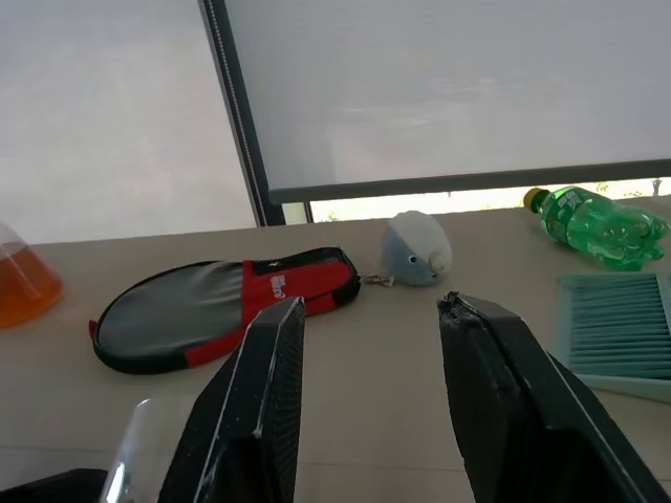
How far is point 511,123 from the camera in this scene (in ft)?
2.135

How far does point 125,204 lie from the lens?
89.1 centimetres

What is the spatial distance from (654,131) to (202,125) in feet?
2.485

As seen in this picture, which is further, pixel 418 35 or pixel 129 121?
pixel 129 121

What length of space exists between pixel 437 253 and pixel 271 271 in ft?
0.591

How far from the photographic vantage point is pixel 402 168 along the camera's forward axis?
0.720m

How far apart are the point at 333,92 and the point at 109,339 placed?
511 mm

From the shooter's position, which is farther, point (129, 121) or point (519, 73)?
point (129, 121)

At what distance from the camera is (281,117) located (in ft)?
2.416

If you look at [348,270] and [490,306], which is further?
[348,270]

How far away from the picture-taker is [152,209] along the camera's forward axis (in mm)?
883

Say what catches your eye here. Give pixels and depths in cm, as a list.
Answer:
- small grey toy (416,247): 40.1 cm
- teal scoop (618,335): 31.1 cm
- green bottle (598,223): 40.5 cm

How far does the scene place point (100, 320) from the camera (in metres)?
0.431

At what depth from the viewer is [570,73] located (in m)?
0.603

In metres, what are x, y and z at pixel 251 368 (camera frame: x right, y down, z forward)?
(-0.013, 0.020, 0.069)

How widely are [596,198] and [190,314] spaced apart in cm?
43.4

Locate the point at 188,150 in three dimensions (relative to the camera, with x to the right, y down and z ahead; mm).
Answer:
(-282, -200, 818)

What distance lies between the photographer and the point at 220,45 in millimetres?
719
